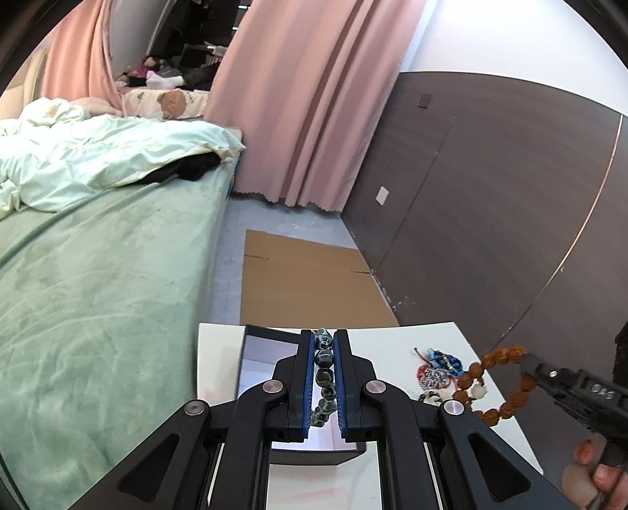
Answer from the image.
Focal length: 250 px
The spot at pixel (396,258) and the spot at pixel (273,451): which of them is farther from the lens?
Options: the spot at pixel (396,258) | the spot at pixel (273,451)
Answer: the spot at pixel (396,258)
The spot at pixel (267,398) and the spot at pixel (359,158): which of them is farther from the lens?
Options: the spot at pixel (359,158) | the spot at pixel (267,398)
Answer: the spot at pixel (359,158)
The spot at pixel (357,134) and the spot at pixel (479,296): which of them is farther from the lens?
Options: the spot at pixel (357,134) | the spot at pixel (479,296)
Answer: the spot at pixel (357,134)
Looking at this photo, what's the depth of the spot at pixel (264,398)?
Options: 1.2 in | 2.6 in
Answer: 2.6 in
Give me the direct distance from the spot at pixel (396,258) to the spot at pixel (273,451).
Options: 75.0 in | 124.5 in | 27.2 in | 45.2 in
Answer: 45.2 in
